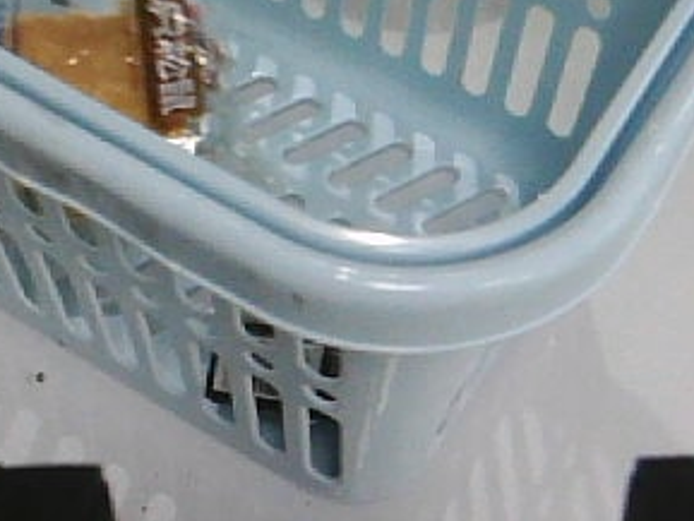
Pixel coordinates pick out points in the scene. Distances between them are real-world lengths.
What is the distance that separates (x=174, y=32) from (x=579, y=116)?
15.3cm

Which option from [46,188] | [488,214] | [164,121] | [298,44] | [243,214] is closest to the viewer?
[243,214]

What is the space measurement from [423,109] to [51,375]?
0.182m

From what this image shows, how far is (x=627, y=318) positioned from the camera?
1.464 ft

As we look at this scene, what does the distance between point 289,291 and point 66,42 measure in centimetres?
23.6

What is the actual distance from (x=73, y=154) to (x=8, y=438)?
193mm

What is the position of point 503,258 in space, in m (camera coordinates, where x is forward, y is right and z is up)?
(0.230, 0.030, 0.000)

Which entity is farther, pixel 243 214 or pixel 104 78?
pixel 104 78

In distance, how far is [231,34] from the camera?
50.8cm

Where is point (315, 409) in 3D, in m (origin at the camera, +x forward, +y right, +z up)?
(0.330, -0.009, -0.041)

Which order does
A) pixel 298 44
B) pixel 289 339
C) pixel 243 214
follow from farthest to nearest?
pixel 298 44 > pixel 289 339 > pixel 243 214

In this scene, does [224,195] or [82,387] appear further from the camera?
[82,387]

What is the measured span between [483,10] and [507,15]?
1.3 cm

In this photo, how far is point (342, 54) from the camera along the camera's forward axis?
19.30 inches

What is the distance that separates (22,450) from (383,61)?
0.678ft

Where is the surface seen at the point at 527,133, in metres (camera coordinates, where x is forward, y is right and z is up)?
(0.465, 0.071, 0.050)

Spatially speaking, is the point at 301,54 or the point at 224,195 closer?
the point at 224,195

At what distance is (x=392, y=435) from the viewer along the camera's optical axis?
1.095ft

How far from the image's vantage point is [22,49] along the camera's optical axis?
1.409 feet

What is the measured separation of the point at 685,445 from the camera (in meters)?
0.418

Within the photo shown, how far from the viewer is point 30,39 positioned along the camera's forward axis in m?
0.430

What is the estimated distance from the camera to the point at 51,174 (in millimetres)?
249

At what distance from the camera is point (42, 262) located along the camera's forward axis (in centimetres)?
36.2
